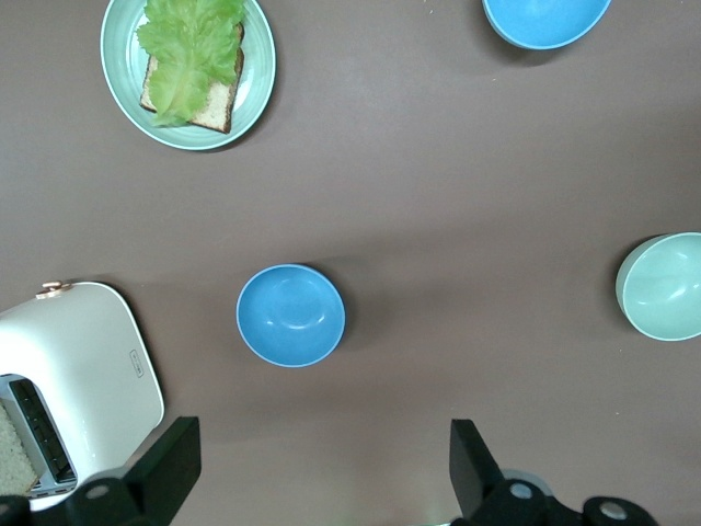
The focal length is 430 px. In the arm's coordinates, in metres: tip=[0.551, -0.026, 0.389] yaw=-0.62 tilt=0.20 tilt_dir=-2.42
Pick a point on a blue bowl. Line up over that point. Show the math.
Blue bowl: pixel (290, 312)
Going straight down, the gripper lands at: (359, 228)
Error right in the picture ~ -0.093 m
Error up in the picture ~ -0.111 m
Picture right, in the arm's axes = (cos(yaw), sin(yaw)) = (cos(-0.62), sin(-0.62)) = (0.814, -0.581)
Picture up, in the arm's axes = (-sin(yaw), cos(yaw)) = (0.581, 0.814)
Move = error right * picture right + error up * picture up = -0.093 * (0.814, -0.581) + (-0.111) * (0.581, 0.814) = (-0.140, -0.036) m
Target = tip + move = (0.551, -0.026) + (-0.140, -0.036) = (0.411, -0.062) m
Distance to move = sqrt((-0.140)**2 + (-0.036)**2) = 0.145 m
Lined up already (within 0.02 m)? 0.145 >= 0.02, so no
